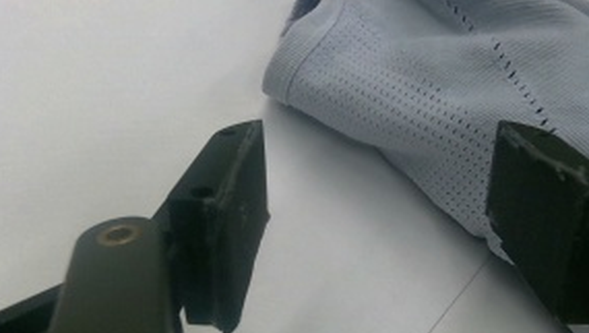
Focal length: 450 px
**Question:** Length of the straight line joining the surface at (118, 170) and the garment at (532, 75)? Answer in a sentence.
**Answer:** The 3D distance between the surface at (118, 170) and the garment at (532, 75) comes to 18 centimeters.

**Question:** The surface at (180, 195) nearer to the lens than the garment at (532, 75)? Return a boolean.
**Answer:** True

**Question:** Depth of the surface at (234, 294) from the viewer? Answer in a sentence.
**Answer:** Measured from the camera, the surface at (234, 294) is 9 centimeters away.

